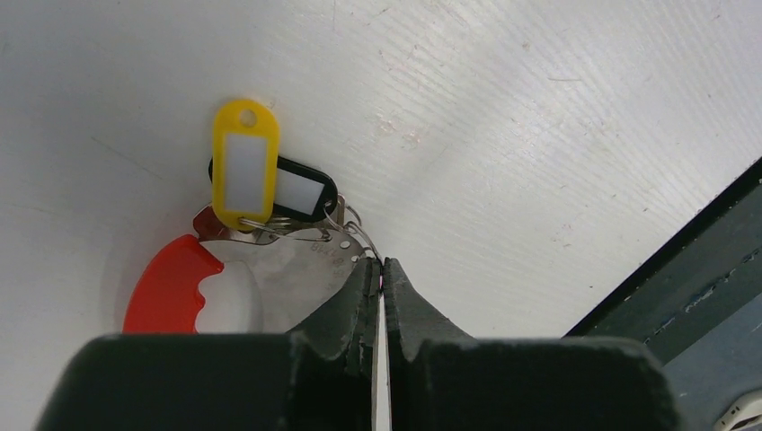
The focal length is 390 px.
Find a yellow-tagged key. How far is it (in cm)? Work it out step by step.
Position in the image: (247, 132)
Edge pixels: (213, 164), (276, 165)
Span in pixels = √((276 − 213)² + (165 − 164)²) = 63 px
Physical span ≈ 2.2 cm
Distance from the camera = focal length × physical span ÷ span in pixels = 390 × 2.2 ÷ 63 = 13.6 cm
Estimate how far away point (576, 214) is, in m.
0.204
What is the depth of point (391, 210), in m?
0.173
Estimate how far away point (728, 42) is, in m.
0.167
